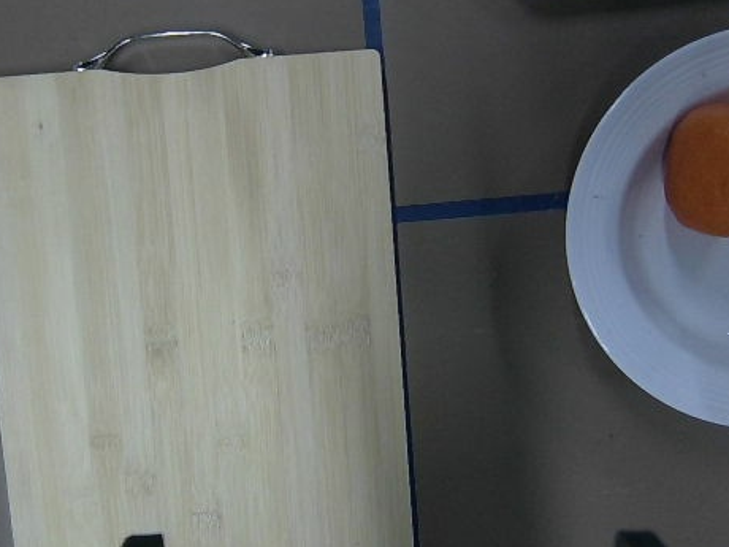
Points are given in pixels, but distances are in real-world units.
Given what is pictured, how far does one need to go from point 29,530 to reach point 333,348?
217 millimetres

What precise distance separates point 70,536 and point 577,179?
1.204 feet

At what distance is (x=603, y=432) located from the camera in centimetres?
45.5

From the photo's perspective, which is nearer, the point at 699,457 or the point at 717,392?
the point at 717,392

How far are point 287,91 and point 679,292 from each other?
256mm

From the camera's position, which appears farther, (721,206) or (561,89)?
(561,89)

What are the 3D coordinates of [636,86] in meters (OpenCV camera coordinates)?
(0.149, -0.103, 0.412)

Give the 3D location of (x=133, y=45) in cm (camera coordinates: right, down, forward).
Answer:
(-13.5, -13.4, 42.5)

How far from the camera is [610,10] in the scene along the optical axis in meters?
0.44

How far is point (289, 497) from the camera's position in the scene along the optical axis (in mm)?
440

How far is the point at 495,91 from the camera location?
0.44 meters

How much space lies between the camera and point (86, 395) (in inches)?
16.94

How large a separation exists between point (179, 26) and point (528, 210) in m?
0.23

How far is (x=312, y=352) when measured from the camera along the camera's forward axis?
0.43m

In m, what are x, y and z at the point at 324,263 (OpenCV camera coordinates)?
(-0.024, -0.006, 0.432)

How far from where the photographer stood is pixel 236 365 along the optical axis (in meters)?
0.43

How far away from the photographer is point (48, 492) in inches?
17.07

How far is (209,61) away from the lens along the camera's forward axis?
0.43 meters

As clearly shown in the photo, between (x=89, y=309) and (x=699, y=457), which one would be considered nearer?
(x=89, y=309)

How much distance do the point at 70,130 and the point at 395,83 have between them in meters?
0.19

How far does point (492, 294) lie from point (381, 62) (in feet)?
0.50
